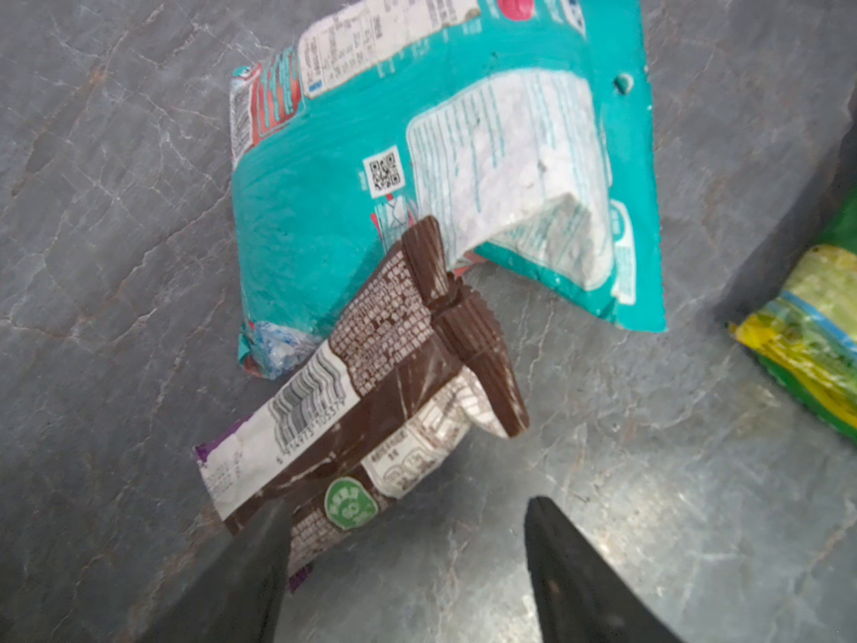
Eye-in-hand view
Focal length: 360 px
(1) To place the dark brown bar at the teal packet, would a person move it down or up in the picture?
Solution: up
(2) State whether the teal packet appears to the right or left of the fingertips in the image.
Solution: left
